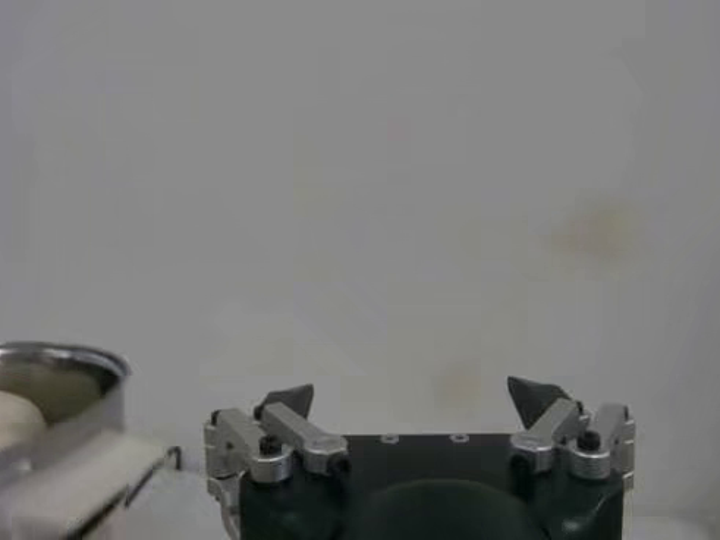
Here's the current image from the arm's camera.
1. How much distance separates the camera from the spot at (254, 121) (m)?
0.566
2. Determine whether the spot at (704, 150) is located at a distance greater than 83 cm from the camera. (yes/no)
No
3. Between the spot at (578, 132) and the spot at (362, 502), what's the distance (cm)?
47.8
